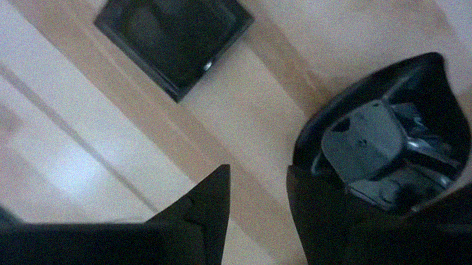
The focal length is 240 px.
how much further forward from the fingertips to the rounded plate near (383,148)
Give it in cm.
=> Estimated 1.9 cm.
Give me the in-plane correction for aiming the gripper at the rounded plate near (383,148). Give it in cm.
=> Slide 6.7 cm right and 0.5 cm up.
